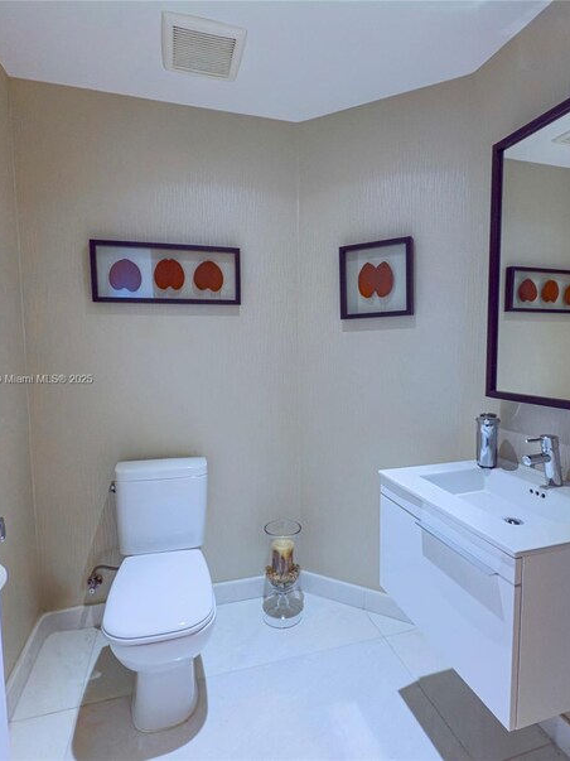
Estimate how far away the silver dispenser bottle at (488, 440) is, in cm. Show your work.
Opposite edges: (488, 412), (488, 469)
Actual size ≈ 20.3 cm
Apparent size = 469 - 412 = 57 px
Focal length ≈ 460 px
Depth = focal length * actual size / apparent size = 460 * 20.3 / 57 = 163.8 cm
